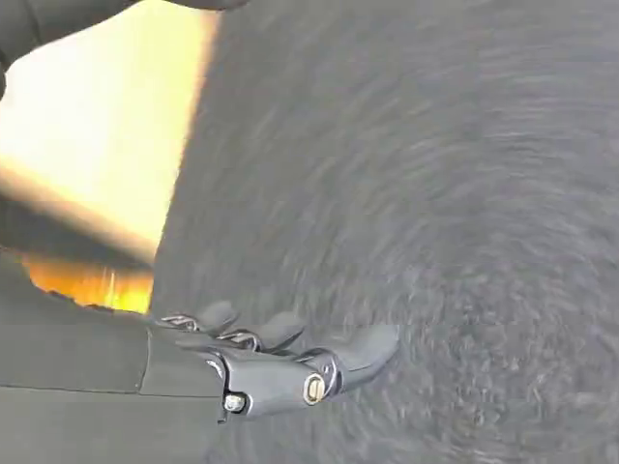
Please determine how far apart the surface at <445, 103> and the surface at <612, 385> are. Measure in cm.
Looks like 61.1 centimetres.
What is the depth value of the surface at <615, 355> (cm)?
The depth is 75.4 centimetres.
The surface at <445, 103> and the surface at <612, 385>: which one is nearer to the camera?
It's the surface at <612, 385>.
Measure how far the surface at <466, 274> and the surface at <469, 305> are from each other. Measure in cm.
Best guess: 6.2 centimetres.
How far is the surface at <466, 274> from where the picture was taken (cm)?
The depth is 85.2 centimetres.
Give the depth of the surface at <469, 305> relative to the camera. Measure in cm.
About 83.8 centimetres.
Kindly provide the distance between the surface at <373, 65> and the surface at <615, 355>. Measure in cm.
My estimate is 75.3 centimetres.
